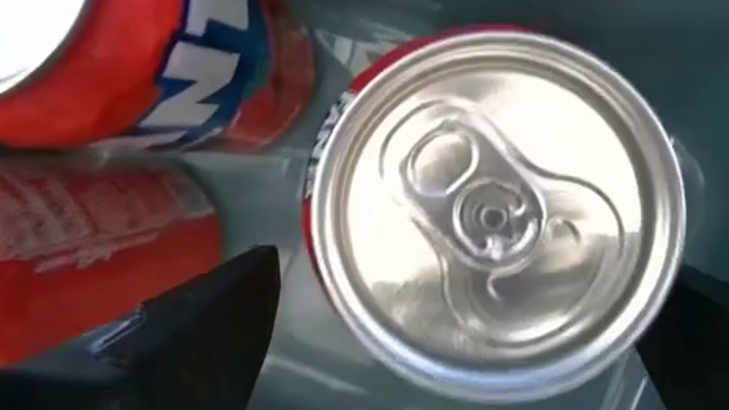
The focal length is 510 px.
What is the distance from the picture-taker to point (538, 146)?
0.075 metres

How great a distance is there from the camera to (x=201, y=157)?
211 mm

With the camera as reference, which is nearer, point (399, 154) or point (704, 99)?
point (399, 154)

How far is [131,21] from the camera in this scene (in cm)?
8.6

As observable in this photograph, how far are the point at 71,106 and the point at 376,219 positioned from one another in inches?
2.27

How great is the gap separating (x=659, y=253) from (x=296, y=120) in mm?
142

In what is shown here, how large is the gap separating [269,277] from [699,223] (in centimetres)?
16.3

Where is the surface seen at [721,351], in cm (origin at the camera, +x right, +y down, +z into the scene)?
(5.3, 2.2, 7.3)

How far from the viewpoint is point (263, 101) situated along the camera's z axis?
147 millimetres

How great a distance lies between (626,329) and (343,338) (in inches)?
5.72

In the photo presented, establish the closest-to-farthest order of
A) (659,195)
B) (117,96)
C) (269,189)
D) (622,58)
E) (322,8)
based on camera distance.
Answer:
(659,195), (117,96), (622,58), (322,8), (269,189)

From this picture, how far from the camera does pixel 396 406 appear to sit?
0.671ft

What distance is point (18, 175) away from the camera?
0.120m

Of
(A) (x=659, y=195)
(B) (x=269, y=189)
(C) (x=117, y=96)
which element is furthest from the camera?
(B) (x=269, y=189)

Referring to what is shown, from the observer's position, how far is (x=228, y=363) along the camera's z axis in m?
0.086

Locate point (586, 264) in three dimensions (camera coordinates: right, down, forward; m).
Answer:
(0.033, 0.009, 0.075)

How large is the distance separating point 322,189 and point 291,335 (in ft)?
0.473

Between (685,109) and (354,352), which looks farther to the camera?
(354,352)

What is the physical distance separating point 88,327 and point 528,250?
10.6 centimetres

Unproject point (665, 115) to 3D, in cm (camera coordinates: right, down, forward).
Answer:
(10.1, -3.0, 16.5)

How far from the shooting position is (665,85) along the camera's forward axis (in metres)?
0.145

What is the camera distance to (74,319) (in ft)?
0.394
